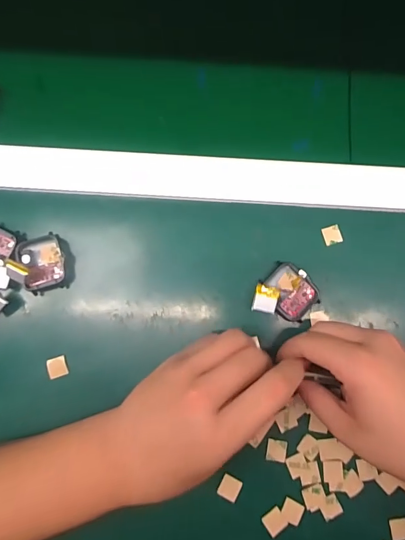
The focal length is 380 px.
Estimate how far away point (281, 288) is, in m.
0.31
